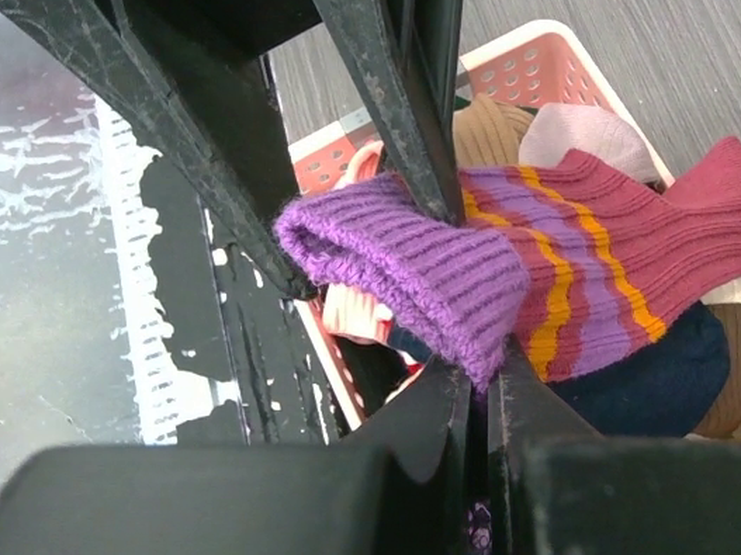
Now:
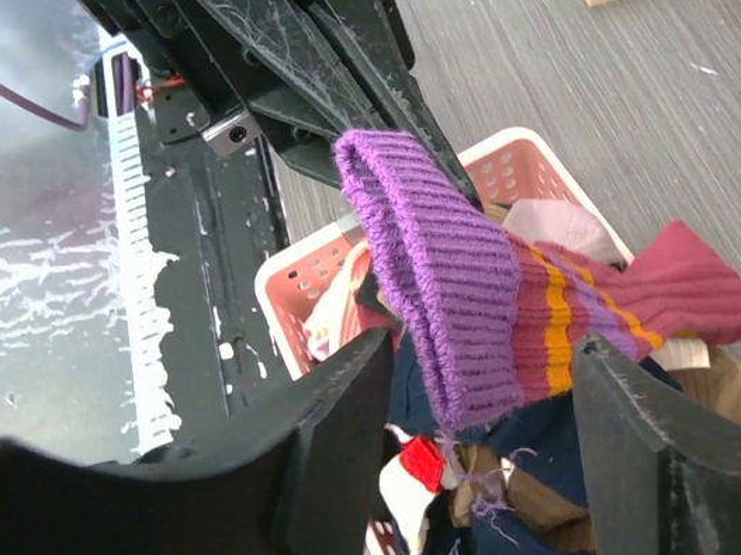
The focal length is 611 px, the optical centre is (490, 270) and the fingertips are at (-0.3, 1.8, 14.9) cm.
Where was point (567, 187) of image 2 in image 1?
[599, 91]
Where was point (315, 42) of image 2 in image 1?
out of view
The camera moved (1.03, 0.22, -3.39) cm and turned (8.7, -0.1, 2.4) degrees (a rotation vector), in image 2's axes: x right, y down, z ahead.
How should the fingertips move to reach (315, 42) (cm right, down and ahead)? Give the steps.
Same point in image 1: out of view, so can't triangulate
Depth ≈ 15.4 cm
Right of the camera = (x - centre x) × depth / focal length = (315 - 490) × 15.4 / 611 = -4.4 cm
Down from the camera = (y - centre y) × depth / focal length = (42 - 270) × 15.4 / 611 = -5.7 cm
From the fingertips = (right, down, depth) - fingertips = (-4.4, -5.7, 15.4) - (-0.3, 1.8, 14.9) = (-4.1, -7.5, 0.5) cm
Between the fingers? no
